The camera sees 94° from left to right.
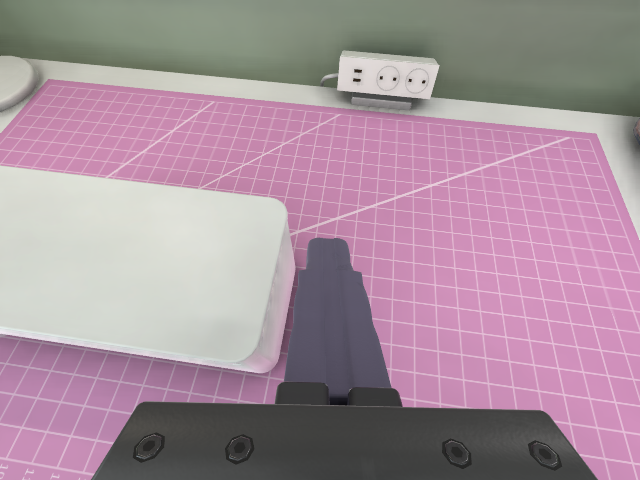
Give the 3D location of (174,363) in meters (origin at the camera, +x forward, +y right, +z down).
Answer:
(0.317, -0.155, 0.131)

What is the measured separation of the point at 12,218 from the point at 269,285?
22.7 cm

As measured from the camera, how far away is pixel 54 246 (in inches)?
9.36

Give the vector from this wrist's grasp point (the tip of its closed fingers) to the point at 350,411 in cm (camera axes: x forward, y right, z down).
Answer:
(-11.1, 0.2, 2.6)

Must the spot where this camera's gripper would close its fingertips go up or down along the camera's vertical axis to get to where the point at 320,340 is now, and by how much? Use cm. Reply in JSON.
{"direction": "down", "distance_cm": 2.3}

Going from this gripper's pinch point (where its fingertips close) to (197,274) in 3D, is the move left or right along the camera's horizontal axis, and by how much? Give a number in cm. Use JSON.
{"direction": "left", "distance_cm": 9.8}

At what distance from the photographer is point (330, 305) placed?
107mm

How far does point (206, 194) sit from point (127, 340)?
0.418 feet

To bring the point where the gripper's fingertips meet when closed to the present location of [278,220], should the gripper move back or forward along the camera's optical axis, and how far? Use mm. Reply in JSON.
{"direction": "forward", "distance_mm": 82}

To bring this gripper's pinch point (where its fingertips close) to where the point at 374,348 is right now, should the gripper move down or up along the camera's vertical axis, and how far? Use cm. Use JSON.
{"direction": "down", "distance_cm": 2.5}

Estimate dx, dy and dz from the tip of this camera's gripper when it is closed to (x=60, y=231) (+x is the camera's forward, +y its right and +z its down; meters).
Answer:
(0.076, -0.217, -0.014)

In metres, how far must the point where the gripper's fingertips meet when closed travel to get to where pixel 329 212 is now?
0.242

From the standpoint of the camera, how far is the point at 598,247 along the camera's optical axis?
15.12 inches

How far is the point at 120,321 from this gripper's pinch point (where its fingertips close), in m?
0.160

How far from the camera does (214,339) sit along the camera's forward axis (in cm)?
20.6

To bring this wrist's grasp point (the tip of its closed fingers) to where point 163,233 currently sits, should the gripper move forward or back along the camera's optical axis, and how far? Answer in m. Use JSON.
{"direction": "forward", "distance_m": 0.076}

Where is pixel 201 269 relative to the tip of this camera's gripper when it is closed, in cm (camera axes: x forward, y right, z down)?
(6.1, -9.5, 1.6)

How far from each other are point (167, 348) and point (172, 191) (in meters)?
0.134

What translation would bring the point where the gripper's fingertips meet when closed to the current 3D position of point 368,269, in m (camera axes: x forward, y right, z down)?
(0.200, 0.056, 0.030)

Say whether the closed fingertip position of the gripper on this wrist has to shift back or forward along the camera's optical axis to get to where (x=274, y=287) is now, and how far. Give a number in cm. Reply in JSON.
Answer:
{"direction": "forward", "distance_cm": 7.3}
